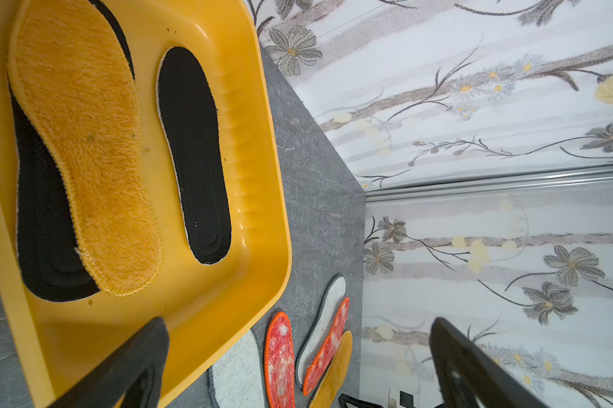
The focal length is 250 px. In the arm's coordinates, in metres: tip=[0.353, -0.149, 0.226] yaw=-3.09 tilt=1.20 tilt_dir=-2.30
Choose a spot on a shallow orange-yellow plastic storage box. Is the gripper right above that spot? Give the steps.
Shallow orange-yellow plastic storage box: at (174, 4)
Spot straight below the gripper: (71, 298)
Error right in the image ≈ 0.035 m
Error up in the image ≈ 0.279 m
Image right, in the arm's axes = (cos(yaw), sin(yaw)) = (cos(-3.09), sin(-3.09)) = (-0.999, -0.052)
Image up, in the arm's axes = (-sin(yaw), cos(yaw)) = (0.052, -0.999)
Move = error right × image right + error up × image up = 0.035 × (-0.999, -0.052) + 0.279 × (0.052, -0.999) = (-0.020, -0.281) m
Goal = tip + move = (0.353, -0.149) + (-0.020, -0.281) = (0.333, -0.430) m
Length of the move = √((-0.020)² + (-0.281)²) = 0.282 m
Lined up (within 0.02 m)? 0.282 ≥ 0.02, so no
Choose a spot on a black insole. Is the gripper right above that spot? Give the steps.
Black insole: at (187, 109)
Spot straight below the gripper: (71, 298)
Error right in the image ≈ 0.071 m
Error up in the image ≈ 0.180 m
Image right, in the arm's axes = (cos(yaw), sin(yaw)) = (cos(-3.09), sin(-3.09)) = (-0.999, -0.052)
Image up, in the arm's axes = (-sin(yaw), cos(yaw)) = (0.052, -0.999)
Move = error right × image right + error up × image up = 0.071 × (-0.999, -0.052) + 0.180 × (0.052, -0.999) = (-0.062, -0.184) m
Goal = tip + move = (0.353, -0.149) + (-0.062, -0.184) = (0.291, -0.333) m
Length of the move = √((-0.062)² + (-0.184)²) = 0.194 m
Lined up (within 0.02 m)? 0.194 ≥ 0.02, so no
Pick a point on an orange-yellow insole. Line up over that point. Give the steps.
Orange-yellow insole: at (70, 79)
Spot straight below the gripper: (71, 298)
Error right in the image ≈ -0.031 m
Error up in the image ≈ 0.148 m
Image right, in the arm's axes = (cos(yaw), sin(yaw)) = (cos(-3.09), sin(-3.09)) = (-0.999, -0.052)
Image up, in the arm's axes = (-sin(yaw), cos(yaw)) = (0.052, -0.999)
Move = error right × image right + error up × image up = -0.031 × (-0.999, -0.052) + 0.148 × (0.052, -0.999) = (0.039, -0.146) m
Goal = tip + move = (0.353, -0.149) + (0.039, -0.146) = (0.392, -0.295) m
Length of the move = √(0.039² + (-0.146)²) = 0.151 m
Lined up already (within 0.02 m)? 0.151 ≥ 0.02, so no
